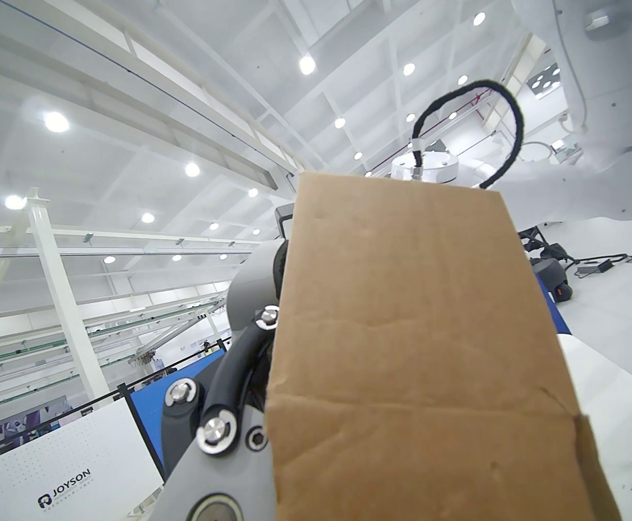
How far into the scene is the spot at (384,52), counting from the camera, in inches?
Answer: 324.5
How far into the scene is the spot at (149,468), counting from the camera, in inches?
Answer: 82.7
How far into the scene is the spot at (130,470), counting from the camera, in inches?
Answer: 77.8
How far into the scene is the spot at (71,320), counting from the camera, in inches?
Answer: 93.7
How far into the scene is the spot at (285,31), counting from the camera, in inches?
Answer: 238.6
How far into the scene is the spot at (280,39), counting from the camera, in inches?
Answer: 242.1
